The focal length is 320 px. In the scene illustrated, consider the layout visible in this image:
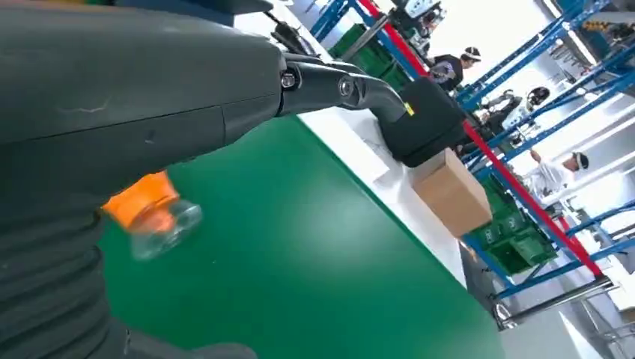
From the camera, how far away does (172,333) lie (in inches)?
10.21
